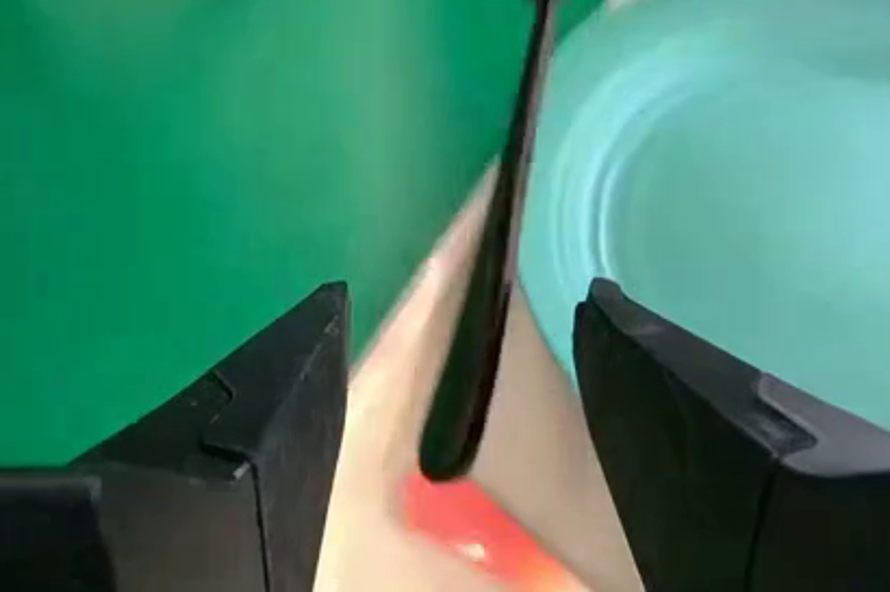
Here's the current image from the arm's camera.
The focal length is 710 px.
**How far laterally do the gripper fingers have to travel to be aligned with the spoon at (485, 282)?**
It's 1.5 cm to the right.

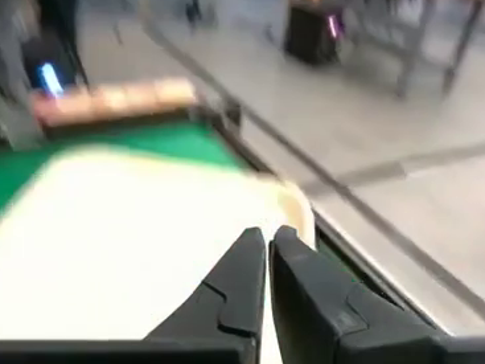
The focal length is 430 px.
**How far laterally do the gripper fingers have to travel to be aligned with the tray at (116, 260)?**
It's 13.3 cm to the left.

